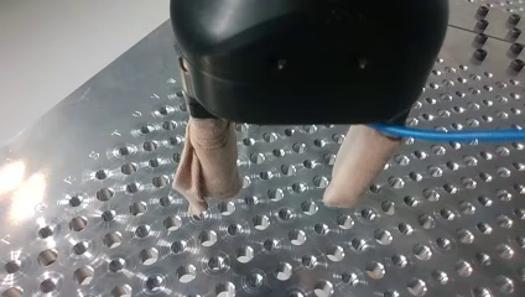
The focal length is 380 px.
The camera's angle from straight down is 44 deg.
